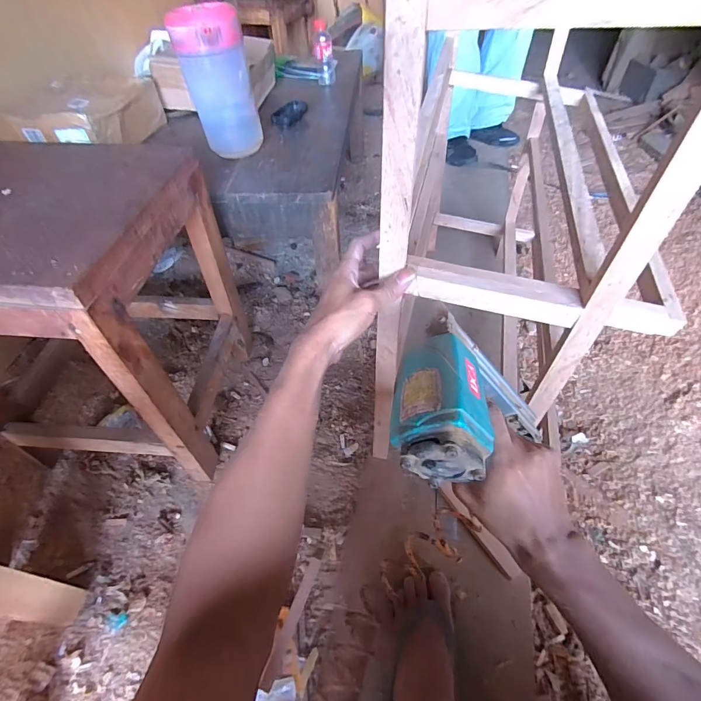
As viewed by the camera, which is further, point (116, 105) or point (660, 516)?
point (116, 105)

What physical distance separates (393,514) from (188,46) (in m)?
0.876

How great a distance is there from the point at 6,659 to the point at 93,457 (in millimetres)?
314

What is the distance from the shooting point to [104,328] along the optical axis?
0.431 metres

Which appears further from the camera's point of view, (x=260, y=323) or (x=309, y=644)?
(x=260, y=323)

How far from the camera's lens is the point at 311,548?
64.4cm

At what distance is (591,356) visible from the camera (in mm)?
873

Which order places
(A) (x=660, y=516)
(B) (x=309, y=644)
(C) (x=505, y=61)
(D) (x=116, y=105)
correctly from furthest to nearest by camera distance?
(C) (x=505, y=61)
(D) (x=116, y=105)
(A) (x=660, y=516)
(B) (x=309, y=644)

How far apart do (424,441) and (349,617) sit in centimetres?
41.6

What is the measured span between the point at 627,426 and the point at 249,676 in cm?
81.5

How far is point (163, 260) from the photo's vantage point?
1153mm

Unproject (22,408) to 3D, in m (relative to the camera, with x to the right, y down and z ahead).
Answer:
(-0.584, 0.104, 0.685)

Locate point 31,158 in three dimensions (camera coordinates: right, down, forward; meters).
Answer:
(-0.476, -0.287, 0.573)

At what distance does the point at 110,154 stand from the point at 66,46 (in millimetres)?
842

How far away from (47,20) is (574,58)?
220.9 centimetres

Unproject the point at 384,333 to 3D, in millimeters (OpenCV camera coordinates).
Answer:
(39, -20, 448)

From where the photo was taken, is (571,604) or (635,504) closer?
(571,604)

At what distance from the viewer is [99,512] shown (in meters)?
0.699

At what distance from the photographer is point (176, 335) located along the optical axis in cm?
97.6

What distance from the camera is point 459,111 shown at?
55.60 inches

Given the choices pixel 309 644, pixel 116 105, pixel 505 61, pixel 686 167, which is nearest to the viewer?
pixel 686 167

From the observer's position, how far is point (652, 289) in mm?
390

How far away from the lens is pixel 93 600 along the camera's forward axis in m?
0.611
